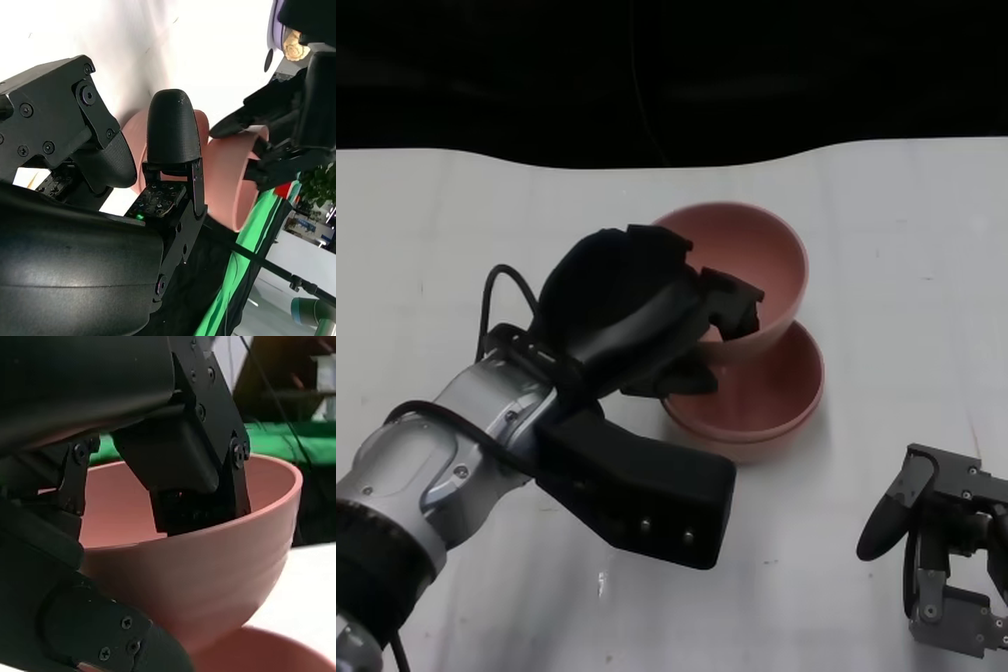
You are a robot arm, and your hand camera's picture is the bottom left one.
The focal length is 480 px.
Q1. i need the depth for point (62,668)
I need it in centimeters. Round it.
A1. approximately 11 centimeters

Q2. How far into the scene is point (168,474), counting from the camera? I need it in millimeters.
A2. approximately 134 millimeters

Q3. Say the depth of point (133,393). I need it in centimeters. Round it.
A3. approximately 9 centimeters

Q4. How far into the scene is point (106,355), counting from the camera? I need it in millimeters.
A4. approximately 81 millimeters

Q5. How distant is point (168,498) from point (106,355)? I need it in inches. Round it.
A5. approximately 3 inches

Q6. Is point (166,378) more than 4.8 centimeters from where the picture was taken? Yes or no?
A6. yes

